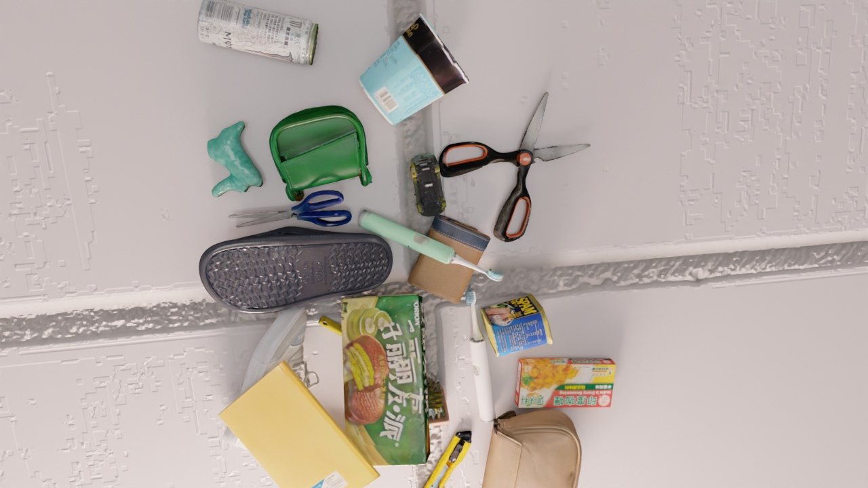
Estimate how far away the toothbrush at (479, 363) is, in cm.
97.1
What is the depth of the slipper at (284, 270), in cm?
88.6
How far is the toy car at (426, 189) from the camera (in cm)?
89.7
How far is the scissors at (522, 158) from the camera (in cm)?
91.5
